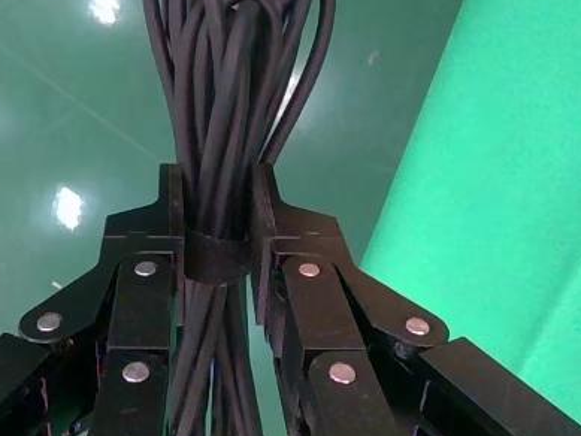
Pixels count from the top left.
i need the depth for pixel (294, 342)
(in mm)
109

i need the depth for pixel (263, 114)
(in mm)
156

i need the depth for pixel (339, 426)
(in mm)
89

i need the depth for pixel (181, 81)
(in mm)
152

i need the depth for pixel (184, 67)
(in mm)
151

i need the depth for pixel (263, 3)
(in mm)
145

